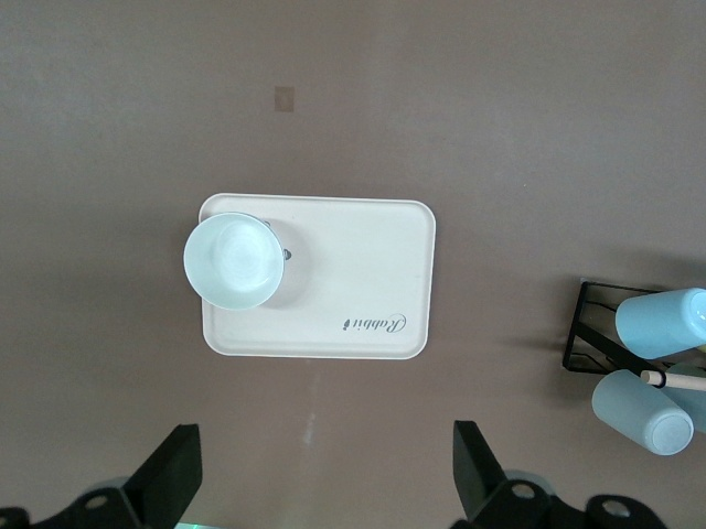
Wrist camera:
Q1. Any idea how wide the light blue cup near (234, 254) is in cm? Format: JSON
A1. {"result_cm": 11.7}

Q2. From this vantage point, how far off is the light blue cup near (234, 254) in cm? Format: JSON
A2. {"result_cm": 55.2}

